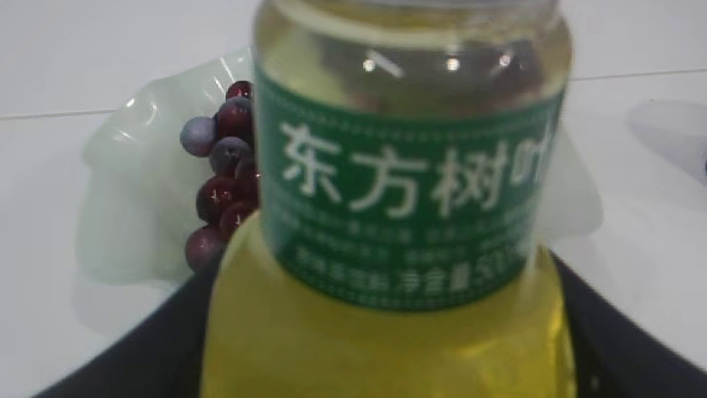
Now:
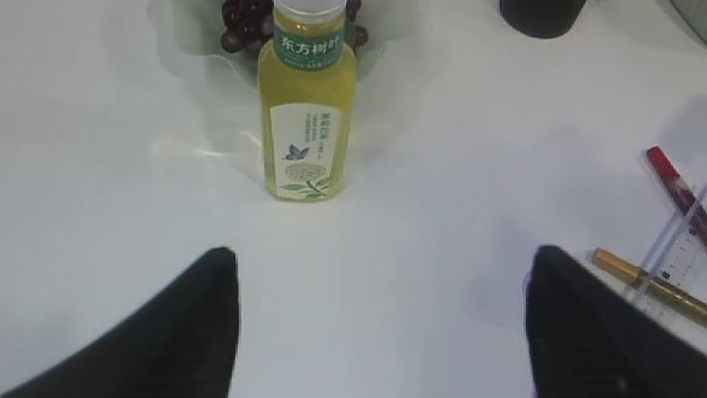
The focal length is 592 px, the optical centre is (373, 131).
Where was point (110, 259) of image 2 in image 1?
out of view
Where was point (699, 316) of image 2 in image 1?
out of view
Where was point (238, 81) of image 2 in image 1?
hidden
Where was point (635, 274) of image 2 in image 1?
out of view
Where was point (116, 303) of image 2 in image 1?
out of view
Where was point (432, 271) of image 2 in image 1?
out of view
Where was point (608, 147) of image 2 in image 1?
out of view
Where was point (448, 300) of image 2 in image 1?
out of view
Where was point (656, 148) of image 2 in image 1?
out of view
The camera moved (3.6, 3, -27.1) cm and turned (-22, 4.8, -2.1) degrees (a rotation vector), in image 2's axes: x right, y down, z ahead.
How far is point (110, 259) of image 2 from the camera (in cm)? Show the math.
In image 1: out of view, so can't triangulate
Depth ≈ 41.8 cm
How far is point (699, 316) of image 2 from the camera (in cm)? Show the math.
In image 1: out of view, so can't triangulate
Depth ≈ 43.6 cm
